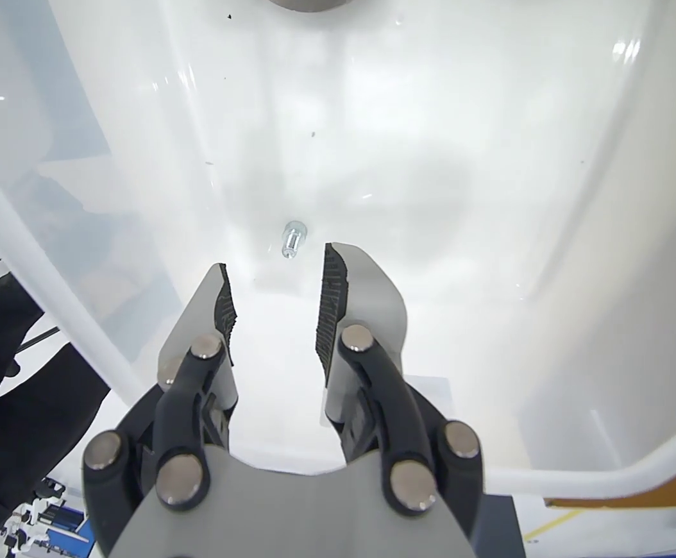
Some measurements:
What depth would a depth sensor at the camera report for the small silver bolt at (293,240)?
159mm.
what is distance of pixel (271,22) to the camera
105mm.
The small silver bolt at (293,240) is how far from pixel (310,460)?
103mm.
